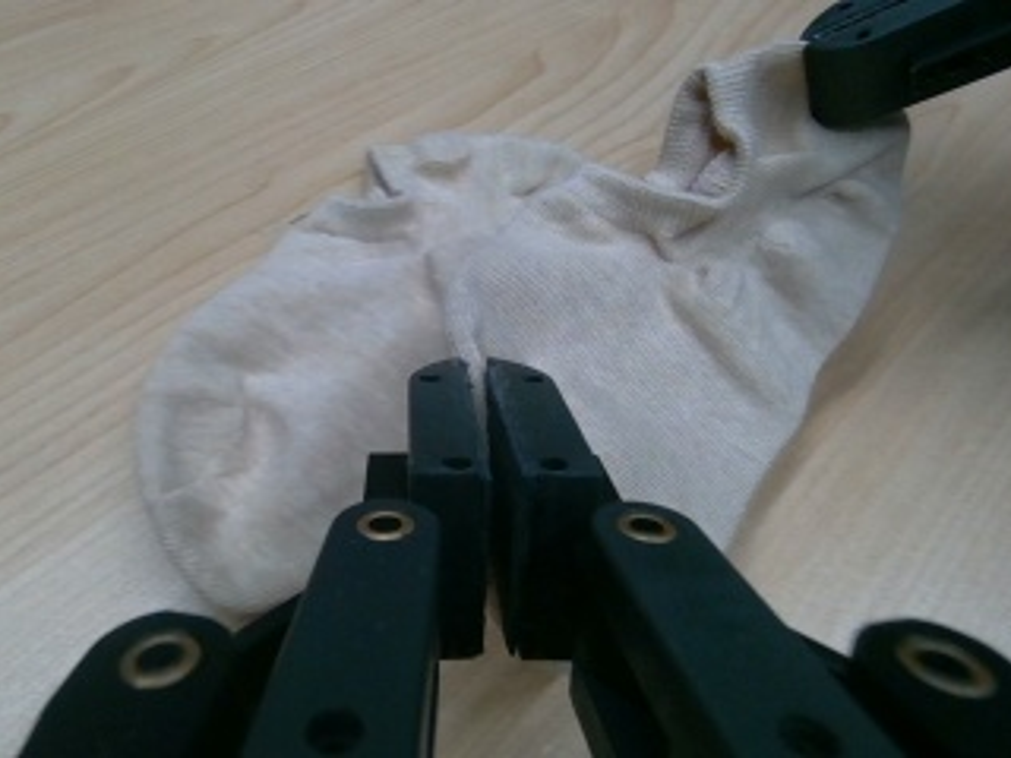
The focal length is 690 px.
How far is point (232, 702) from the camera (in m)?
0.058
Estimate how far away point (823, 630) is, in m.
0.148
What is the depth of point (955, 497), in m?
0.168
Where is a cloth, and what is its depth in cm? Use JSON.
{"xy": [671, 285], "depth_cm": 16.9}
